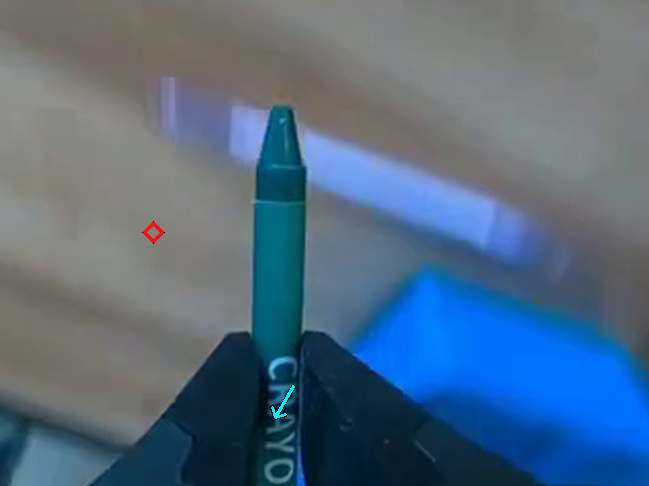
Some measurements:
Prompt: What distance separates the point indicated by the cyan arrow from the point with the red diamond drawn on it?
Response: 5.9 inches.

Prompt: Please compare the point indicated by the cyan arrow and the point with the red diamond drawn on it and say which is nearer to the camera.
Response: The point indicated by the cyan arrow.

